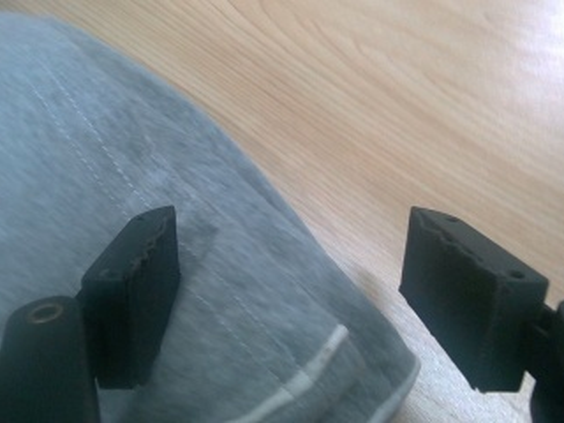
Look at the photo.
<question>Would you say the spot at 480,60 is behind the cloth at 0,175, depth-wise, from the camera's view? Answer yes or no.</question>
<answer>Yes</answer>
